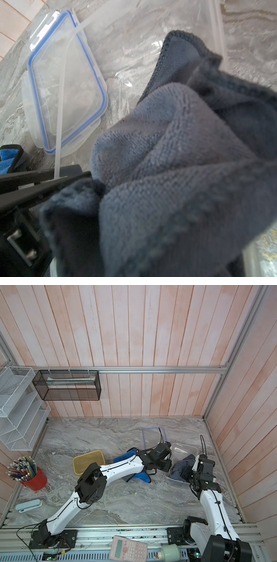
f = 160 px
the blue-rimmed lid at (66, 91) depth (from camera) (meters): 0.294
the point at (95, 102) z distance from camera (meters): 0.254
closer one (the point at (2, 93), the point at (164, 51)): point at (164, 51)
